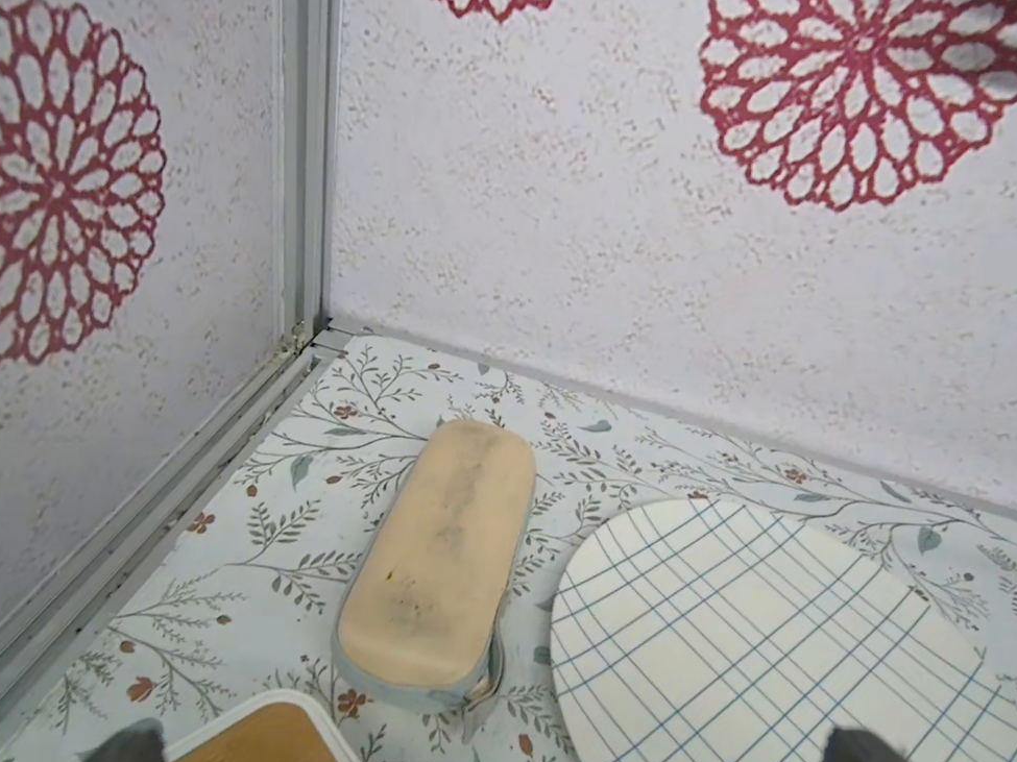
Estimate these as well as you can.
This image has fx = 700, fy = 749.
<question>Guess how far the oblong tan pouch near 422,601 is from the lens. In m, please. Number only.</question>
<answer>0.332</answer>
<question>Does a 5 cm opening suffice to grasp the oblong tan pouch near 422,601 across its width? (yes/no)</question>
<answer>no</answer>
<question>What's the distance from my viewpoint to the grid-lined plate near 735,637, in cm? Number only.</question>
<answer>39.3</answer>
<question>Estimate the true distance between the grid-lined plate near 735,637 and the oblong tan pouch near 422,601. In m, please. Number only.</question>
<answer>0.184</answer>
